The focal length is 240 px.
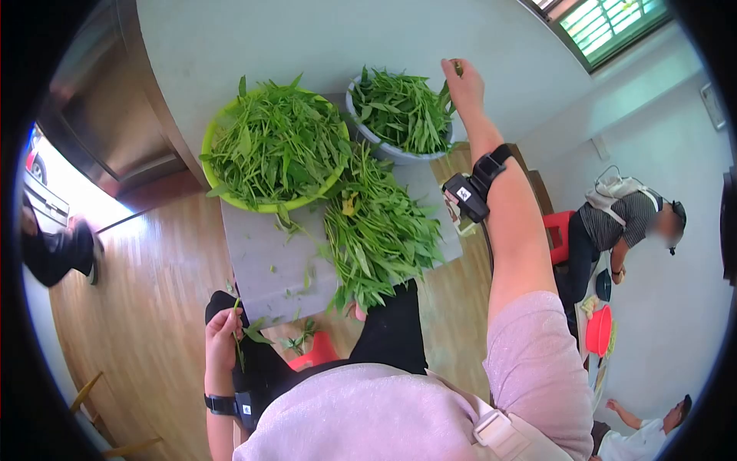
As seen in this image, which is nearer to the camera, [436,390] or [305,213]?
[436,390]

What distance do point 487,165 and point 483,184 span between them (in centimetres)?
2.6

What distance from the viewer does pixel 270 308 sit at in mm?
425

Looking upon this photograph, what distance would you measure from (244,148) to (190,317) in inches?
29.86

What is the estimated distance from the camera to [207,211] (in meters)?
0.822

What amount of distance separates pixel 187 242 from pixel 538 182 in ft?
7.897

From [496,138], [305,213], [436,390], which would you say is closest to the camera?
[436,390]

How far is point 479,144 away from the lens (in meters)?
0.297

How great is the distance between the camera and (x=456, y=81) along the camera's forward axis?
30.8 centimetres

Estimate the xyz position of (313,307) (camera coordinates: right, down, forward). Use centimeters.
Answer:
(-14.1, 16.9, 46.0)

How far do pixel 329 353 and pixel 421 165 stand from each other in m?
0.708

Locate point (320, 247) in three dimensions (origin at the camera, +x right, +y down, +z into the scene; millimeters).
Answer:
(-129, 44, 490)

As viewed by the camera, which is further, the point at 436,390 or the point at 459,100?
the point at 459,100

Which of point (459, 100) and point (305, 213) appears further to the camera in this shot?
point (305, 213)

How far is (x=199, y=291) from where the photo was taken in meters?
0.698

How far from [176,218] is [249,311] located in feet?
2.251

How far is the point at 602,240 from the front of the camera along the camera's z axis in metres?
0.902

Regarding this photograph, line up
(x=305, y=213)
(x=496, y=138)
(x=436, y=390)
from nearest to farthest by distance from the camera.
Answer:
(x=436, y=390) < (x=496, y=138) < (x=305, y=213)

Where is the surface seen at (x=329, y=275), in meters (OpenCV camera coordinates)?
(-0.112, 0.107, 0.501)

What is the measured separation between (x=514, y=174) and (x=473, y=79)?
0.562 feet

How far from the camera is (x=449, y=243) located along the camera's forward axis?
62.7cm

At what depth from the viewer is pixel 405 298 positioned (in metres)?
0.545

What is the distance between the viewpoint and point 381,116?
48.7 cm
